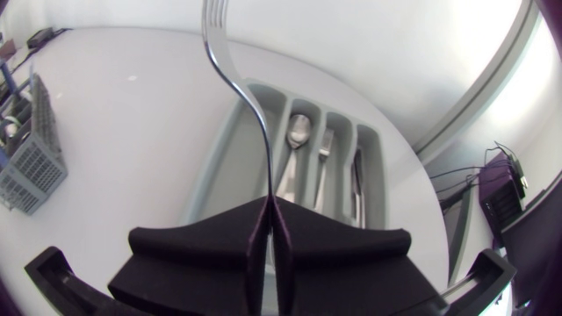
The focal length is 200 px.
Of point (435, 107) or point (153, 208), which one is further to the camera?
point (435, 107)

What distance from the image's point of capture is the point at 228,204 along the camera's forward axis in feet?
0.872

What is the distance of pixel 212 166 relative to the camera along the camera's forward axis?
0.275m

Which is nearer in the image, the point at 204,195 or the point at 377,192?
the point at 204,195

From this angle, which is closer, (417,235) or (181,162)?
(181,162)

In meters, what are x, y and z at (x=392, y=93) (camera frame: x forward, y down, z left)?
(0.594, -0.192, -0.422)

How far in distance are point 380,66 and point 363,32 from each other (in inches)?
5.07

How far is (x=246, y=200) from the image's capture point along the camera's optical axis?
27.5 centimetres

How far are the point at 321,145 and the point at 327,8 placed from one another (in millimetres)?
382

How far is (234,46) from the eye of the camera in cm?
51.3

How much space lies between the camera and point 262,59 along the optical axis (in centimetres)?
50.7

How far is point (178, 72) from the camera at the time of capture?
0.396 meters

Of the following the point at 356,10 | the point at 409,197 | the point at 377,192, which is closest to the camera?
the point at 377,192

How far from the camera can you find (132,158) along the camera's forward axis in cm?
25.9

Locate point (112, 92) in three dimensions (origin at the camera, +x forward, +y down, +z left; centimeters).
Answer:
(31.5, -11.9, 34.4)

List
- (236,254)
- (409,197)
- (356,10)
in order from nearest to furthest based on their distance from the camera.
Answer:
(236,254)
(409,197)
(356,10)

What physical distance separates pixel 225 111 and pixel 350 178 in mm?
261

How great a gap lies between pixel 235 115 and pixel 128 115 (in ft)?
0.684

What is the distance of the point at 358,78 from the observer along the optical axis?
583 millimetres

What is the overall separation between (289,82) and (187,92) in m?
0.243

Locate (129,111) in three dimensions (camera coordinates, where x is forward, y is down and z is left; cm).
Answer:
(30.3, -6.8, 27.1)

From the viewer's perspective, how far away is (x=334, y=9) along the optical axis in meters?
0.425

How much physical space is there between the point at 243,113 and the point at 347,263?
0.344m
